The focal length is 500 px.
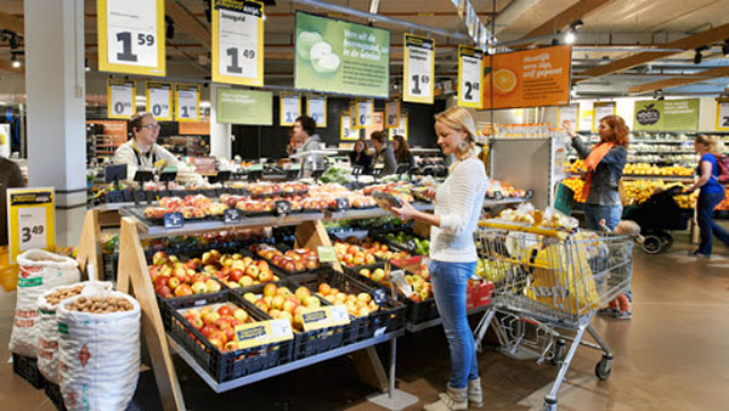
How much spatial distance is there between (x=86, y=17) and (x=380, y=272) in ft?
32.6

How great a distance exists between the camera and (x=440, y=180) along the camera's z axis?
603cm

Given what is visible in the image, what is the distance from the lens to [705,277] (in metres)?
6.78

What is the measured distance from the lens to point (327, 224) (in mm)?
4551

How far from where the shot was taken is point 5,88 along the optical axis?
1723cm

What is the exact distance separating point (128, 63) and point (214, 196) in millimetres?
1408

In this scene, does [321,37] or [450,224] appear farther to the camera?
[321,37]

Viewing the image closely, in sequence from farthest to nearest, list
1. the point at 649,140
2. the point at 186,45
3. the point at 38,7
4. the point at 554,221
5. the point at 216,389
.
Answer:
the point at 649,140
the point at 186,45
the point at 38,7
the point at 554,221
the point at 216,389

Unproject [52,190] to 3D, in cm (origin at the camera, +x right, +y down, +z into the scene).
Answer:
(-238, -12, 383)

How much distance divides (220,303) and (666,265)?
6.96 m

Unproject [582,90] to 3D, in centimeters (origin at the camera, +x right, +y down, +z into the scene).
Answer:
(802, -422, 1845)

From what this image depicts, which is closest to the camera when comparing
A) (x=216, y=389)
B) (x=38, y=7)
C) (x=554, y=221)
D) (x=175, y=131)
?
(x=216, y=389)

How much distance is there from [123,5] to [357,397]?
372 cm

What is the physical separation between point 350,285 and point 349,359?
0.81 meters

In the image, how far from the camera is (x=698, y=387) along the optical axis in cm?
354

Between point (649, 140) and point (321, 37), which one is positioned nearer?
point (321, 37)

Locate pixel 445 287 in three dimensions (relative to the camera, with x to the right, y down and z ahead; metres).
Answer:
(0.46, 0.47, 2.85)

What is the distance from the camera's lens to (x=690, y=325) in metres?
4.88

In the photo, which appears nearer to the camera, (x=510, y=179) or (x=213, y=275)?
(x=213, y=275)

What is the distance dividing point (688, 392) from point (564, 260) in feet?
4.70

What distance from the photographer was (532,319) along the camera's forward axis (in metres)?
3.18

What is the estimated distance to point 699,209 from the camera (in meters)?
7.88

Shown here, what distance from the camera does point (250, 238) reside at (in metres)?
4.13
